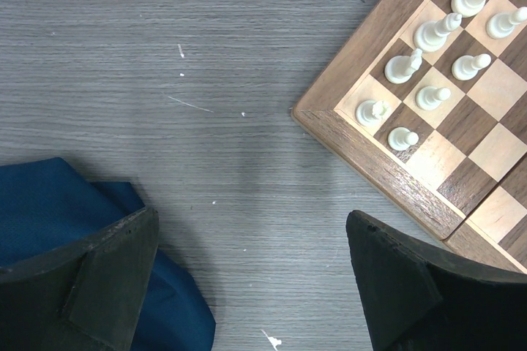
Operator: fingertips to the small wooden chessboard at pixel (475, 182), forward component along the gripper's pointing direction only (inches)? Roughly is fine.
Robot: About 2 inches.
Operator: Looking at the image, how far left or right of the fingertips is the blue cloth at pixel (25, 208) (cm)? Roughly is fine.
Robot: For the blue cloth at pixel (25, 208): 15 centimeters to the left.
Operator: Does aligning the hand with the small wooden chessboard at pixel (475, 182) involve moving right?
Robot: yes
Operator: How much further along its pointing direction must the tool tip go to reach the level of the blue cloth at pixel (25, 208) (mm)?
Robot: 33 millimeters from the fingertips.
